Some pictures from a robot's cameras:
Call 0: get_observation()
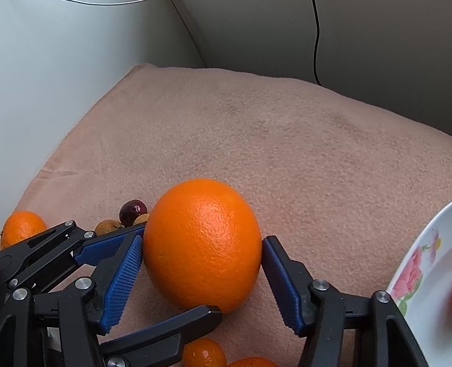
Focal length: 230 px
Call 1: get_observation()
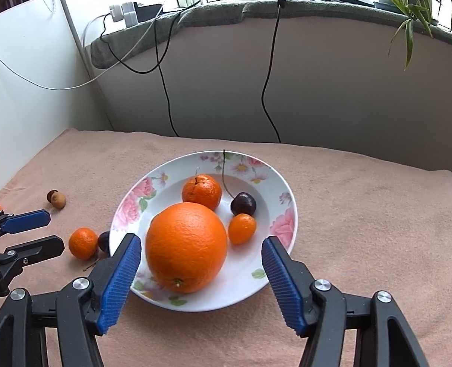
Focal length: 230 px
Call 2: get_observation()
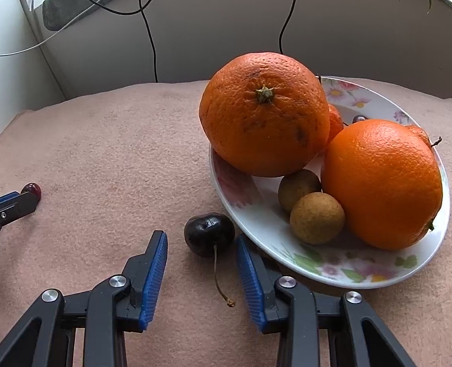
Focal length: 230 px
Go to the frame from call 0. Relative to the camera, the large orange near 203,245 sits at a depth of 93 millimetres.
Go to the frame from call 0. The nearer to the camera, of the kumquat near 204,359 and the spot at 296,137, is the kumquat near 204,359.
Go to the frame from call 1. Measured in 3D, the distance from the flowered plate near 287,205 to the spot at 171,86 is 381 millimetres.
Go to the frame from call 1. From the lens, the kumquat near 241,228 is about 197 millimetres away.
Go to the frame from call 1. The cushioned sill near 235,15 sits 314 millimetres from the camera.
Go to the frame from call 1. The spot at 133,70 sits 455 millimetres from the camera.
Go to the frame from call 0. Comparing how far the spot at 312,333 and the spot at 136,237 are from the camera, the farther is the spot at 136,237.
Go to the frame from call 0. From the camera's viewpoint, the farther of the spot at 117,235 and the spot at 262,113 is the spot at 262,113.
